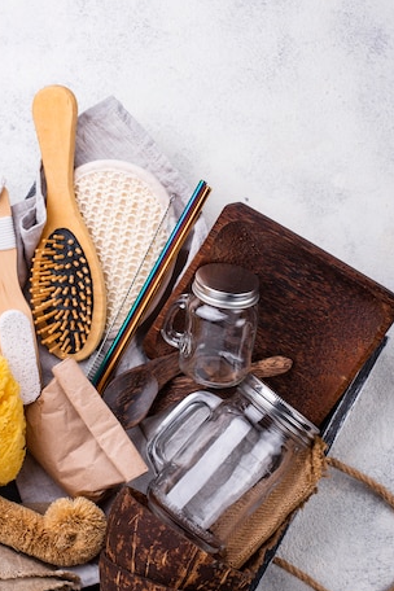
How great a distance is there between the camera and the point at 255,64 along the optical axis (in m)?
0.94

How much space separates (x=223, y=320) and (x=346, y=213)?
9.4 inches

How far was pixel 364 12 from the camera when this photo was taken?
95 centimetres

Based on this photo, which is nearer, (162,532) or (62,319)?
(162,532)

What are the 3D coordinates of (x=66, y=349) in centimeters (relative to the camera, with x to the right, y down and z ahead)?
(-13, 5, 84)

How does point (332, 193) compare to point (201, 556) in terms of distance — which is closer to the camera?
point (201, 556)

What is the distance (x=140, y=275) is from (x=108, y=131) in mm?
149

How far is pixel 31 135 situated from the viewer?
0.92 m

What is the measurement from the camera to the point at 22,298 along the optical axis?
0.82 m

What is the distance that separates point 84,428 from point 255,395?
164 millimetres

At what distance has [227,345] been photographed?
2.57ft

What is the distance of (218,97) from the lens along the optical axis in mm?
939

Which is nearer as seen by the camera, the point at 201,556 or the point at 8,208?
the point at 201,556

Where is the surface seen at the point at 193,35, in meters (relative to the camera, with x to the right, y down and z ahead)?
(0.00, -0.28, 0.94)

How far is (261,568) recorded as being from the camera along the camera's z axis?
0.78 metres

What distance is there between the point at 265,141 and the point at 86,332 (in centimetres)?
29

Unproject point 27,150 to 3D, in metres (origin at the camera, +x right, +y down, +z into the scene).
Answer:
(-0.18, -0.15, 0.92)

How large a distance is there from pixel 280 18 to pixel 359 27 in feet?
0.28

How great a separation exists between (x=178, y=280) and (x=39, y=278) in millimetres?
133

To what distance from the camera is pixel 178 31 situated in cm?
94

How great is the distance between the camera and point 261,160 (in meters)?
0.94
